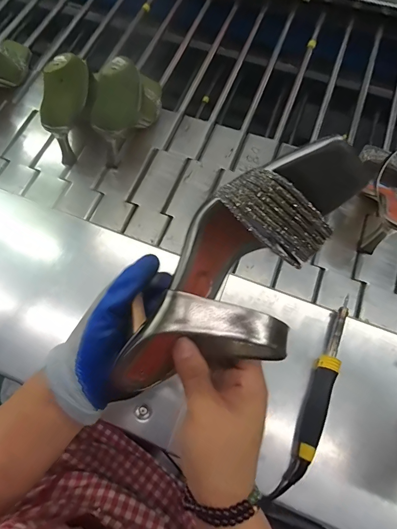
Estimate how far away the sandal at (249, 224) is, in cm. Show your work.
Edges: (339, 136), (121, 395)
Actual size parallel to the image plane: about 23.6 cm
Size in pixels = sqrt((339 - 121)^2 + (395 - 136)^2) = 339 px
Focal length: about 340 px
Depth = focal length * actual size / size in pixels = 340 * 23.6 / 339 = 23.7 cm
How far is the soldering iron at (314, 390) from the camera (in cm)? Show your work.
Edges: (348, 296), (270, 502)
Actual size parallel to the image plane: about 27.1 cm
Size in pixels = sqrt((348 - 270)^2 + (502 - 296)^2) = 220 px
Depth = focal length * actual size / size in pixels = 340 * 27.1 / 220 = 41.9 cm
